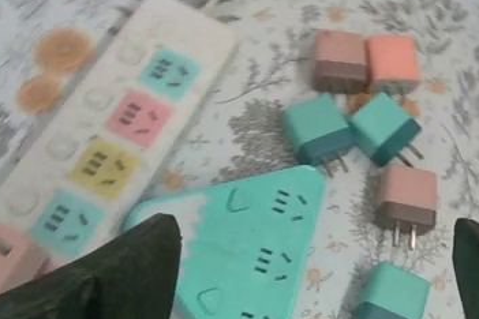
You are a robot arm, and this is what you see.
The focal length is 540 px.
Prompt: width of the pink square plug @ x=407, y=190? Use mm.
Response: 44 mm

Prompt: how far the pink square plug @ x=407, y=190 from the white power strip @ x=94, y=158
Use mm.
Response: 219 mm

